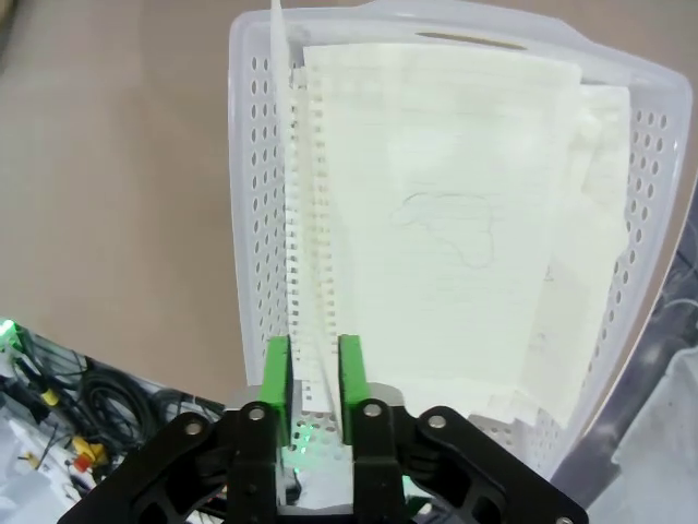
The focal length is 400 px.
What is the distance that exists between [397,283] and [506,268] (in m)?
0.07

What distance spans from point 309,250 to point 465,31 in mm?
147

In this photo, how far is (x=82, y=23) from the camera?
8.81 inches

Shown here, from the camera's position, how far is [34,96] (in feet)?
0.85

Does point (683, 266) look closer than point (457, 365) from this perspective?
No

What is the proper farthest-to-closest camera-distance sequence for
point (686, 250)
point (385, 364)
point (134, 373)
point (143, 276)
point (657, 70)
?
1. point (686, 250)
2. point (134, 373)
3. point (143, 276)
4. point (385, 364)
5. point (657, 70)

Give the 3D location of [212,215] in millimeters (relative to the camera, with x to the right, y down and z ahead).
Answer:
(-100, -41, 276)

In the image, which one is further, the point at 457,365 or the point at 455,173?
the point at 457,365

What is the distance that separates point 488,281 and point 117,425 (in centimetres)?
78.8

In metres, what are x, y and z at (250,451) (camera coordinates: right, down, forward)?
(-0.024, 0.043, 0.087)

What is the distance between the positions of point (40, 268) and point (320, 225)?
1.147ft

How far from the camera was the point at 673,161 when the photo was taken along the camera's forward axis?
0.14 meters

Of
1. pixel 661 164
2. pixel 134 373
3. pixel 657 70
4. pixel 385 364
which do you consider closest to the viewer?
pixel 657 70

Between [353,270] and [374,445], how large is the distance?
0.493 feet

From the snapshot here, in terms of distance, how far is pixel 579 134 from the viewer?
0.17 meters

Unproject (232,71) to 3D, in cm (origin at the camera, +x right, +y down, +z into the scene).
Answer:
(-5.2, -8.9, 15.6)

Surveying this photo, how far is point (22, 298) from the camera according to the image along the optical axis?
1.252 feet

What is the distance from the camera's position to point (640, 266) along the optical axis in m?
0.17

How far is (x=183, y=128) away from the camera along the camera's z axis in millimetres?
251

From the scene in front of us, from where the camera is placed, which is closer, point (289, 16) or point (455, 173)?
point (289, 16)

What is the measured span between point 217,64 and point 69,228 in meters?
0.22

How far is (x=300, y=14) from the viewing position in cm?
14.4

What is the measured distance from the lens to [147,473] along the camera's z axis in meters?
0.08
